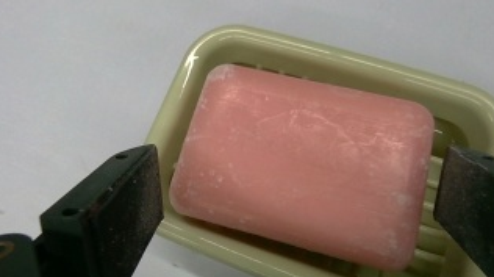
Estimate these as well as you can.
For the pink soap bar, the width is 5.1 cm.
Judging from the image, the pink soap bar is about 7.5 cm long.
